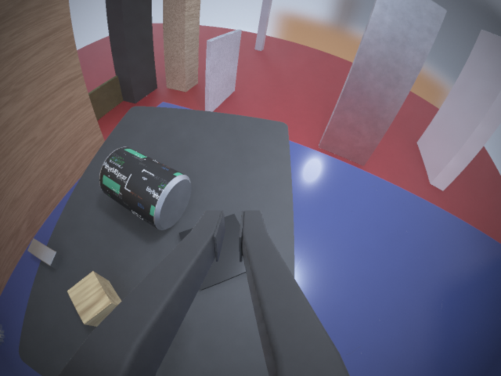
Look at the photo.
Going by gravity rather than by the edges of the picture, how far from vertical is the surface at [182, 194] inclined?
About 0 deg.
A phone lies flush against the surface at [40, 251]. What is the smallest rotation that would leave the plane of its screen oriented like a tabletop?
About 0 deg.
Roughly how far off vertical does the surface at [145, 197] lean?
About 50 deg.
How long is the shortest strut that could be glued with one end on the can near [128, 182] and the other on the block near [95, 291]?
About 86mm.
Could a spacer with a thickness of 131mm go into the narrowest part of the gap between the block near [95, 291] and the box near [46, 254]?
No.
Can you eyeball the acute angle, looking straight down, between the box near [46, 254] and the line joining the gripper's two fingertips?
About 8 deg.
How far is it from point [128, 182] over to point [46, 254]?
About 166mm.
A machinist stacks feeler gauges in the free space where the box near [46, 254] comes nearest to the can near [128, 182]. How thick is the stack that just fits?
About 110mm.
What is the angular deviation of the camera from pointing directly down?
About 38 deg.
